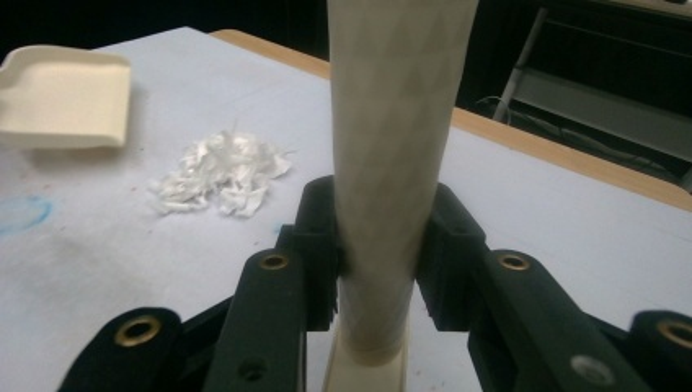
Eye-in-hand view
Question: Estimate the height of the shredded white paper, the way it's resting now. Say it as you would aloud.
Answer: twenty millimetres

